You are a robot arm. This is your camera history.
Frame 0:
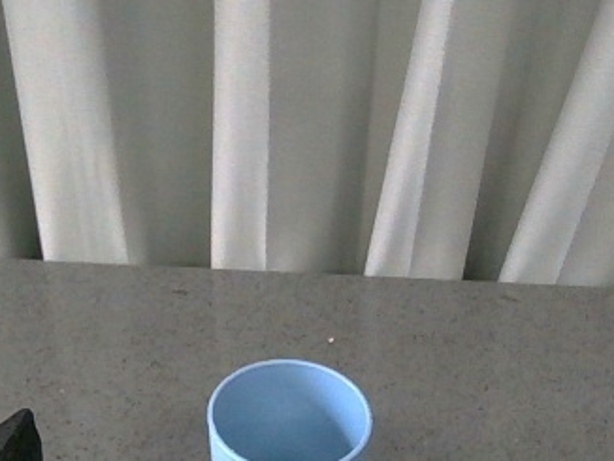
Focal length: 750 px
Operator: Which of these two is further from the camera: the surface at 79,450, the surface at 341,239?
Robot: the surface at 341,239
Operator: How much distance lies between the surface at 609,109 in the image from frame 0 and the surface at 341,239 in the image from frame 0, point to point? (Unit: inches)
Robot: 10 in
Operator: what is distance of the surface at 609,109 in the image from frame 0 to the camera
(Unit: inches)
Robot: 22 in
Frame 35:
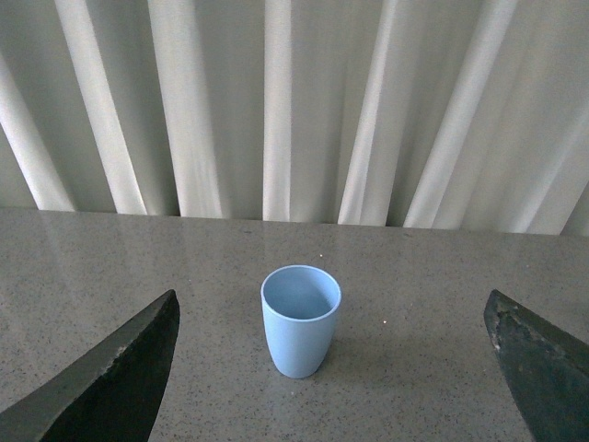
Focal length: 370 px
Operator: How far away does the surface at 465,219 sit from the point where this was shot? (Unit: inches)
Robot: 26 in
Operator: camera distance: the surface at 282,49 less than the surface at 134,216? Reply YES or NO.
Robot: YES
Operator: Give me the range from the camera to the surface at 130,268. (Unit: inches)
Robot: 22 in
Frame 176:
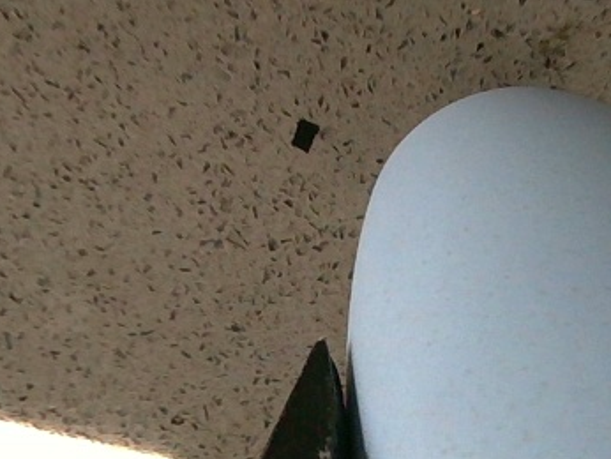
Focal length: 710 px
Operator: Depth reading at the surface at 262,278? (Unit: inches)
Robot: 7 in
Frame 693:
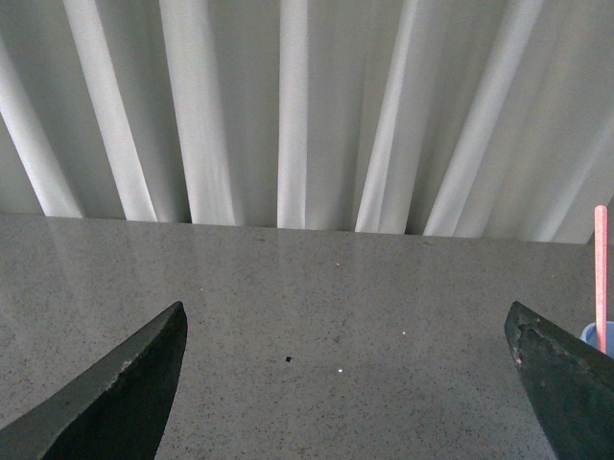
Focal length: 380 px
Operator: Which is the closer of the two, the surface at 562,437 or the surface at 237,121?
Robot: the surface at 562,437
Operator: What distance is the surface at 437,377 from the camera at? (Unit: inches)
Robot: 16 in
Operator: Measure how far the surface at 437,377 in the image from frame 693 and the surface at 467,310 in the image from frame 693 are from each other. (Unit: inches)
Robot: 5 in
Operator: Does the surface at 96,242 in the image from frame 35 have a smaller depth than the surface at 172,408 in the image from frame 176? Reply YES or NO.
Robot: NO
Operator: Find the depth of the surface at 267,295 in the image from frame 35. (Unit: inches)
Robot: 15 in
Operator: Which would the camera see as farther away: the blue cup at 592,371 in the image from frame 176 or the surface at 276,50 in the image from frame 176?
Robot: the surface at 276,50 in the image from frame 176
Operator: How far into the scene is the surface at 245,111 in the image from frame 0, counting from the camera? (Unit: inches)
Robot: 23 in
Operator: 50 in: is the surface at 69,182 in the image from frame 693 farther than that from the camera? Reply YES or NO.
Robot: NO
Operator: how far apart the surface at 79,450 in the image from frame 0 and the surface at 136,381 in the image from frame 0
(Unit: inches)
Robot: 3 in
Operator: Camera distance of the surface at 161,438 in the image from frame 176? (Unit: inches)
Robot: 8 in
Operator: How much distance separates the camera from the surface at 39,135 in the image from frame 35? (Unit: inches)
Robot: 24 in
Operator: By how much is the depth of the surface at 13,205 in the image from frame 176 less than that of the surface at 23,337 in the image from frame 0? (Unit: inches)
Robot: 15 in
